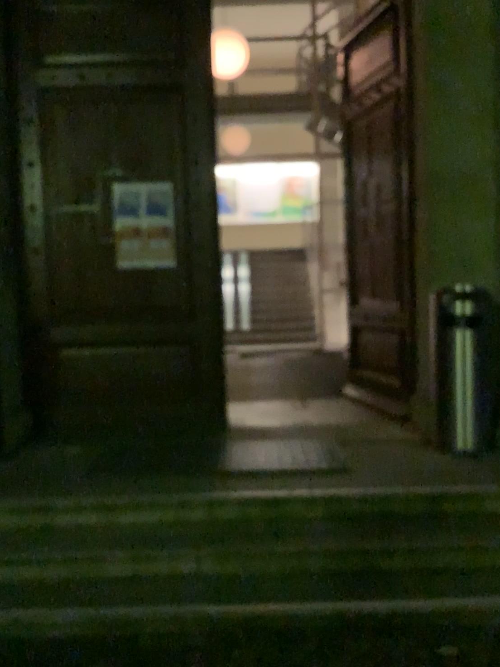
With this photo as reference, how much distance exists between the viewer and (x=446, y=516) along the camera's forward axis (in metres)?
3.79

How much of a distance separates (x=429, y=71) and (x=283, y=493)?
2971 millimetres

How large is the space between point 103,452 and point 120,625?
63.7 inches

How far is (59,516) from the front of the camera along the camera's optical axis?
12.5 feet

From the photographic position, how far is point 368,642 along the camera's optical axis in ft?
10.1

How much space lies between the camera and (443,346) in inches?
184

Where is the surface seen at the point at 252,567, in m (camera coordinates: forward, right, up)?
(3.59, 0.01, -1.13)

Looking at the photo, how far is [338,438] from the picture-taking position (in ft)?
16.1

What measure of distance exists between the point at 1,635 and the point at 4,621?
80mm

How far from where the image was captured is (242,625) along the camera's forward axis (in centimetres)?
323

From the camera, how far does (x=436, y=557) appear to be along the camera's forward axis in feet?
11.7

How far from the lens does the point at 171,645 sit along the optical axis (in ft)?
10.2

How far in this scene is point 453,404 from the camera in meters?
4.59

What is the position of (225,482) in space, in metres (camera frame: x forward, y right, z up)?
(4.13, -0.13, -0.83)

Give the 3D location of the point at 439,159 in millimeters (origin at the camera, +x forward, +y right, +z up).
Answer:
(4968, 1285, 1174)
